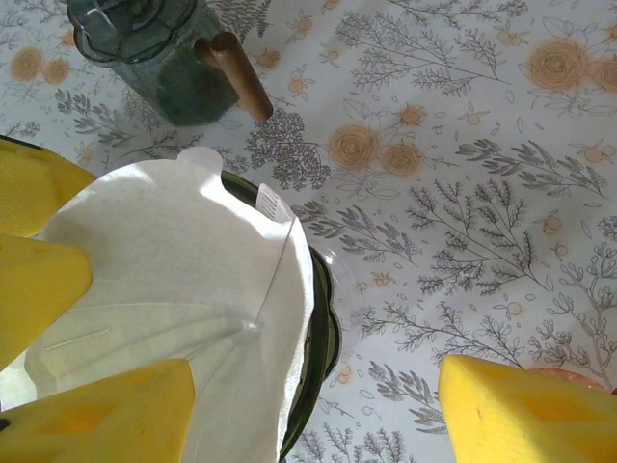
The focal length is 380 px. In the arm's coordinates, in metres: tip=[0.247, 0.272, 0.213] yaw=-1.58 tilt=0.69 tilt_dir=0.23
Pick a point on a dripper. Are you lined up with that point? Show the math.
Dripper: pixel (323, 327)
Spot straight below the gripper: (322, 369)
Error right in the image ~ 0.001 m
Error up in the image ~ 0.012 m
Image right, in the arm's axes = (cos(yaw), sin(yaw)) = (cos(-1.58), sin(-1.58)) = (-0.009, -1.000)
Image up, in the arm's axes = (-sin(yaw), cos(yaw)) = (1.000, -0.009)
Move = error right * image right + error up * image up = 0.001 * (-0.009, -1.000) + 0.012 * (1.000, -0.009) = (0.012, -0.001) m
Target = tip + move = (0.247, 0.272) + (0.012, -0.001) = (0.259, 0.271) m
Distance to move = sqrt(0.012**2 + (-0.001)**2) = 0.012 m
Lined up (within 0.02 m)? 0.012 < 0.02, so yes
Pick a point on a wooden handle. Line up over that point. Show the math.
Wooden handle: pixel (241, 77)
Spot straight below the gripper: (322, 369)
Error right in the image ~ -0.072 m
Error up in the image ~ 0.179 m
Image right, in the arm's axes = (cos(yaw), sin(yaw)) = (cos(-1.58), sin(-1.58)) = (-0.009, -1.000)
Image up, in the arm's axes = (-sin(yaw), cos(yaw)) = (1.000, -0.009)
Move = error right * image right + error up * image up = -0.072 * (-0.009, -1.000) + 0.179 * (1.000, -0.009) = (0.180, 0.070) m
Target = tip + move = (0.247, 0.272) + (0.180, 0.070) = (0.427, 0.342) m
Distance to move = sqrt(0.180**2 + 0.070**2) = 0.193 m
Lined up before the move (within 0.02 m)? 0.193 >= 0.02, so no
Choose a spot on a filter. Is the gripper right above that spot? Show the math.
Filter: pixel (164, 280)
Spot straight below the gripper: (322, 369)
Error right in the image ~ -0.069 m
Error up in the image ~ 0.030 m
Image right, in the arm's axes = (cos(yaw), sin(yaw)) = (cos(-1.58), sin(-1.58)) = (-0.009, -1.000)
Image up, in the arm's axes = (-sin(yaw), cos(yaw)) = (1.000, -0.009)
Move = error right * image right + error up * image up = -0.069 * (-0.009, -1.000) + 0.030 * (1.000, -0.009) = (0.031, 0.069) m
Target = tip + move = (0.247, 0.272) + (0.031, 0.069) = (0.278, 0.341) m
Distance to move = sqrt(0.031**2 + 0.069**2) = 0.076 m
Lined up (within 0.02 m)? 0.076 >= 0.02, so no
